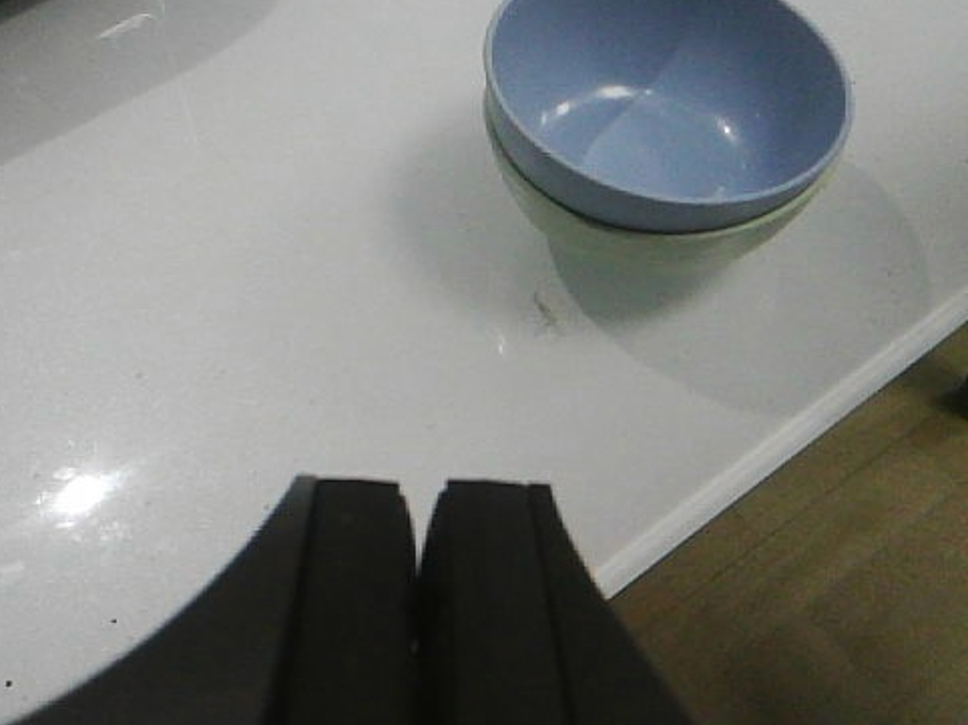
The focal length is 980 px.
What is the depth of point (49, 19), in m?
0.514
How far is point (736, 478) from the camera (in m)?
0.349
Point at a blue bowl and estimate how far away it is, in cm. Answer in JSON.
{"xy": [665, 97], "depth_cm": 41.7}
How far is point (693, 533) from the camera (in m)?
0.342
